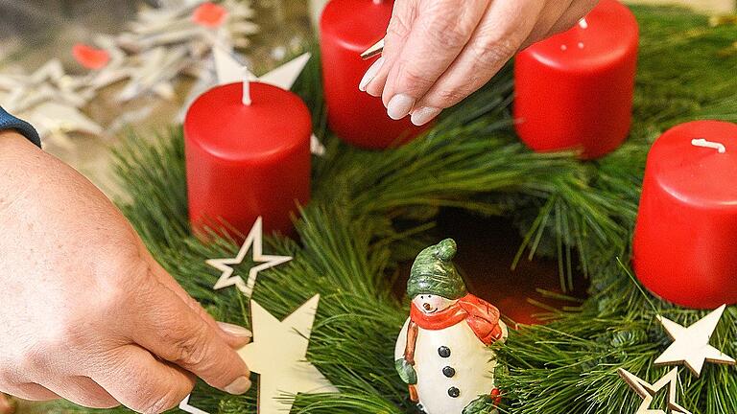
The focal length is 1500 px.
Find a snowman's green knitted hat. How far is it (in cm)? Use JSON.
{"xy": [436, 272], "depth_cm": 60.6}
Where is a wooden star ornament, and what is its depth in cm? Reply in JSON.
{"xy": [239, 258], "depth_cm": 71.5}
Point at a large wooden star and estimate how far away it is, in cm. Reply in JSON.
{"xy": [693, 343], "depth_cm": 66.1}
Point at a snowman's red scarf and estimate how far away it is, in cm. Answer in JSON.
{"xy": [462, 312], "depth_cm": 62.3}
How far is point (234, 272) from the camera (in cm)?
71.7
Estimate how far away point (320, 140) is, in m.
0.809
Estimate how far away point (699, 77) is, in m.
0.820
